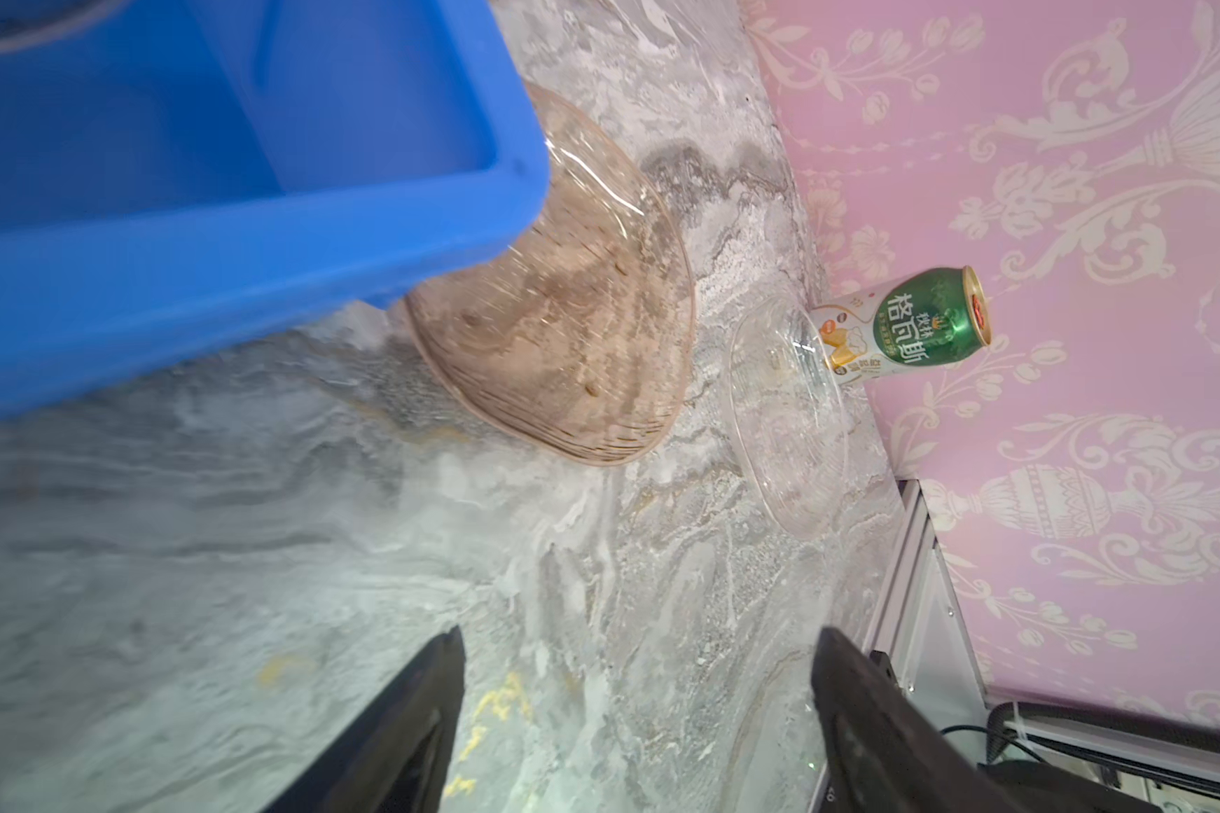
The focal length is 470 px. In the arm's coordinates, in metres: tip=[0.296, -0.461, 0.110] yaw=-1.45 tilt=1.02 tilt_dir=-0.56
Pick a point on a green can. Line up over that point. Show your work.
Green can: pixel (898, 327)
Going straight down, the gripper lands at: (433, 604)
Error right in the picture ≈ 0.274 m
Error up in the picture ≈ 0.145 m
Picture right, in the arm's axes = (cos(yaw), sin(yaw)) = (cos(-1.45), sin(-1.45)) = (0.121, -0.993)
Picture up, in the arm's axes = (-sin(yaw), cos(yaw)) = (0.993, 0.121)
Move = error right × picture right + error up × picture up = 0.274 × (0.121, -0.993) + 0.145 × (0.993, 0.121) = (0.177, -0.255) m
New position = tip + move = (0.296, -0.461) + (0.177, -0.255) = (0.473, -0.716) m
Distance to move = √(0.177² + (-0.255)²) = 0.310 m
Lined up already (within 0.02 m)? 0.310 ≥ 0.02, so no
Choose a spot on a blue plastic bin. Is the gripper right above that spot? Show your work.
Blue plastic bin: pixel (273, 149)
Going straight down, the gripper lands at: (433, 604)
Error right in the picture ≈ -0.064 m
Error up in the picture ≈ 0.125 m
Picture right, in the arm's axes = (cos(yaw), sin(yaw)) = (cos(-1.45), sin(-1.45)) = (0.121, -0.993)
Picture up, in the arm's axes = (-sin(yaw), cos(yaw)) = (0.993, 0.121)
Move = error right × picture right + error up × picture up = -0.064 × (0.121, -0.993) + 0.125 × (0.993, 0.121) = (0.116, 0.079) m
New position = tip + move = (0.296, -0.461) + (0.116, 0.079) = (0.412, -0.382) m
Distance to move = √(0.116² + 0.079²) = 0.140 m
Lined up (within 0.02 m)? 0.140 ≥ 0.02, so no
